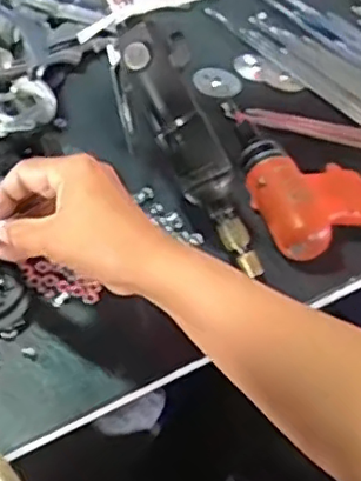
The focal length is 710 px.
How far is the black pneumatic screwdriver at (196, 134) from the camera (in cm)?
52.8
